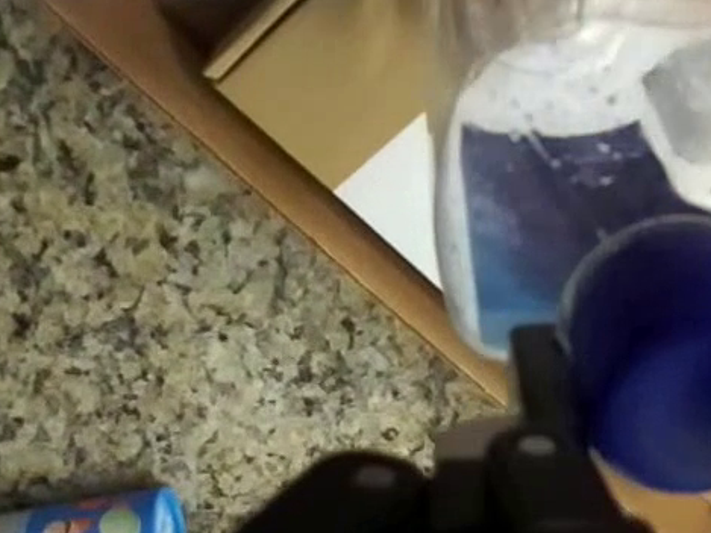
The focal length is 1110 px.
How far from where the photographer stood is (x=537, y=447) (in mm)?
125

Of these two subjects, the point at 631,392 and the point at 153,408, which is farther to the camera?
the point at 153,408

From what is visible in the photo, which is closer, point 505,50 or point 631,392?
point 631,392

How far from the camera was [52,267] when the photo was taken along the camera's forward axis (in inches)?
15.74

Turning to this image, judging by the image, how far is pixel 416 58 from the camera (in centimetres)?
32.7

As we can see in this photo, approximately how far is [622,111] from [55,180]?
24.6cm

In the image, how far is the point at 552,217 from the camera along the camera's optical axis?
0.606 ft

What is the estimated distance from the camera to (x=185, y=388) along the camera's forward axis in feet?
1.401

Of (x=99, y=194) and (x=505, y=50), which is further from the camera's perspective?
(x=99, y=194)

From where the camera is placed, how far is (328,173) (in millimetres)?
347

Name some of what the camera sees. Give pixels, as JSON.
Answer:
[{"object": "clear bottle", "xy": [635, 99]}]

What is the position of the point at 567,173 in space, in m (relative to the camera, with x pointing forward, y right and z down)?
(0.184, 0.036, -0.016)

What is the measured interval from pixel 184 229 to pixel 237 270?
2.4cm

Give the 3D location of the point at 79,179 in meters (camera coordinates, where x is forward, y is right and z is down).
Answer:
(0.382, -0.091, -0.029)

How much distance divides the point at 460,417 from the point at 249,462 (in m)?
0.086

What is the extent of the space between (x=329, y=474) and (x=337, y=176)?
9.20 inches

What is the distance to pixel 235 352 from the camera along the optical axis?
0.417m

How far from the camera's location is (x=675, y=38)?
0.184 metres
